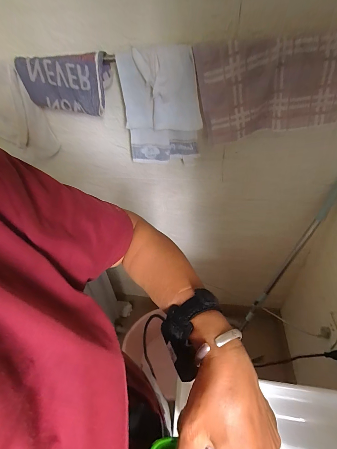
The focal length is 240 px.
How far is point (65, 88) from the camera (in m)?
0.584
